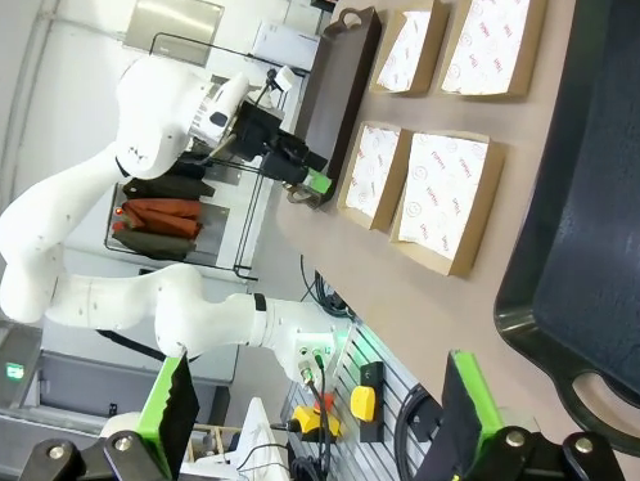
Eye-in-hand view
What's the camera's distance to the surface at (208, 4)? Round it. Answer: 3.84m.
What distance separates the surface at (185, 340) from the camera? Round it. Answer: 0.88m.
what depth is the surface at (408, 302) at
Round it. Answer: 0.55m.
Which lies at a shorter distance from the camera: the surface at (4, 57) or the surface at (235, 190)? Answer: The surface at (4, 57).
